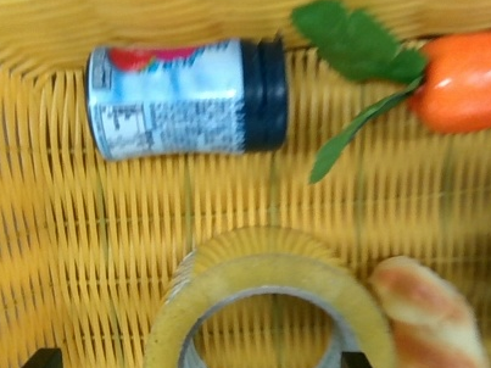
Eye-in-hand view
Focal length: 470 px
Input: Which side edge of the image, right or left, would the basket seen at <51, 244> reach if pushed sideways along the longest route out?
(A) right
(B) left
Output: (A)
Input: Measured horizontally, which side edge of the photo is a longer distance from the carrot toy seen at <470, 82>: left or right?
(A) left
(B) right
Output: (A)
